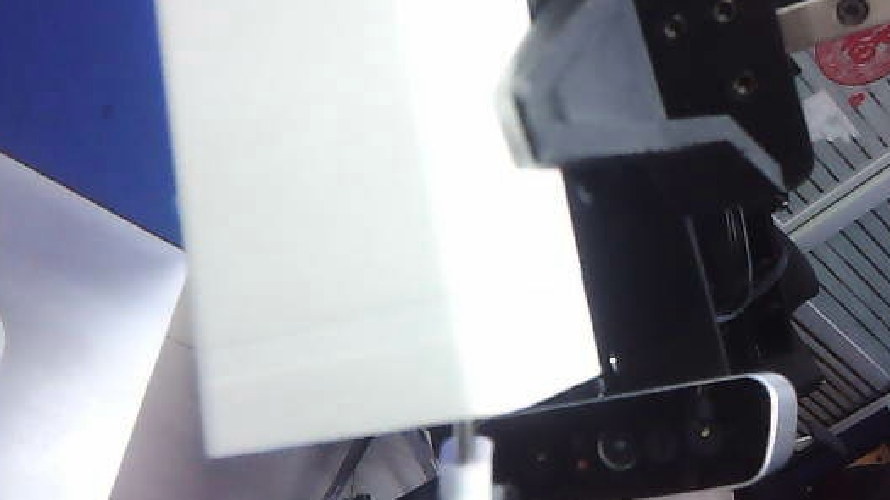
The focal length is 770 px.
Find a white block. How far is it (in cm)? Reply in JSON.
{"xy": [385, 272], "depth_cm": 8.2}
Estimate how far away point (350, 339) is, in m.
0.083
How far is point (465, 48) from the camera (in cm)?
9.2
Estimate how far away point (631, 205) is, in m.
0.189
